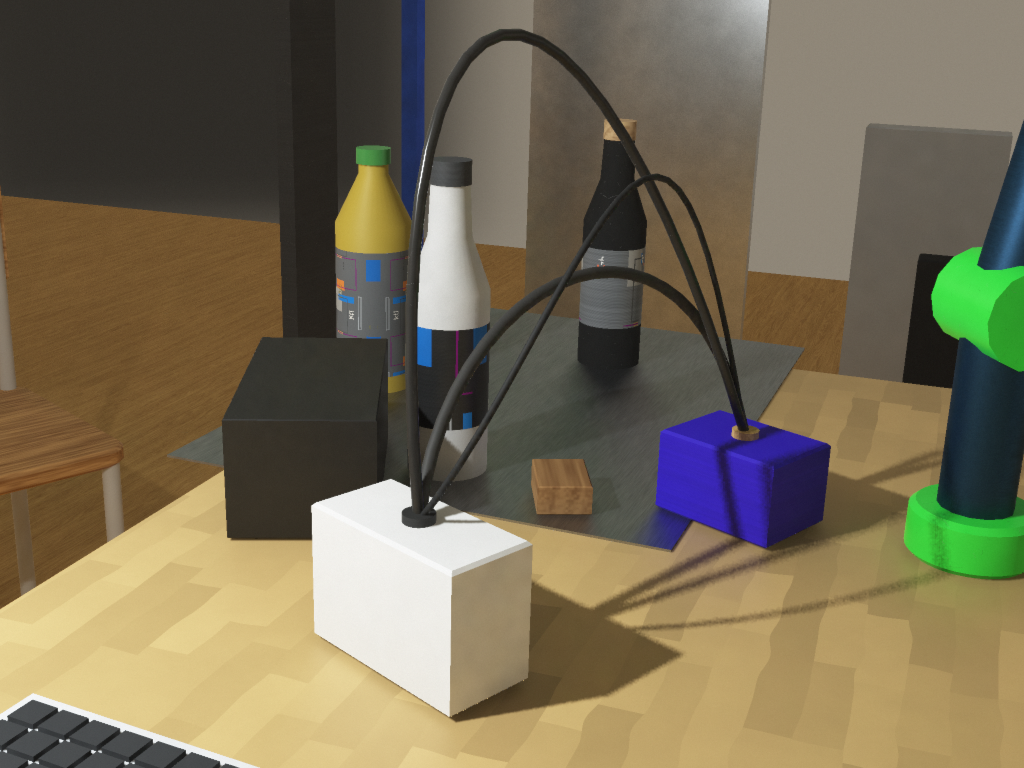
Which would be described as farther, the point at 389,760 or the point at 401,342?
the point at 401,342

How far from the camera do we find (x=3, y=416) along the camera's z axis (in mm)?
2105

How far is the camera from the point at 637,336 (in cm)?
121.0

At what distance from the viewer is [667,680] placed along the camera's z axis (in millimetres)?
674

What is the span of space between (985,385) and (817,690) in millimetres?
235

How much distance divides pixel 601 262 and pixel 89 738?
0.713 meters

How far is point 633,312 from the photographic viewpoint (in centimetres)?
119.5

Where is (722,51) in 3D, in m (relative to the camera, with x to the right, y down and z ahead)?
(0.494, -0.780, 2.957)

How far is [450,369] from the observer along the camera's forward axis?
89.9 centimetres

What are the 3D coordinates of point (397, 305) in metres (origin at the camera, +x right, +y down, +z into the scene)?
(-0.100, -0.068, 1.098)

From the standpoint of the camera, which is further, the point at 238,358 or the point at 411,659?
the point at 238,358

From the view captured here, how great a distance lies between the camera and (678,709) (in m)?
0.647

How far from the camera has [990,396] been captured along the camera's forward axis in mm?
779

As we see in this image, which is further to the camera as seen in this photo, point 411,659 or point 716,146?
point 716,146

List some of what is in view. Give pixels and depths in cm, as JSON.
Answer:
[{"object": "box", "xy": [303, 431], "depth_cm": 80.2}, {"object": "block", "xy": [561, 487], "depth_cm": 86.6}]

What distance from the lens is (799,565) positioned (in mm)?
812

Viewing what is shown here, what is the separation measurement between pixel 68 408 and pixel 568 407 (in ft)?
9.038

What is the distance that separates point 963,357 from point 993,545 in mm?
119
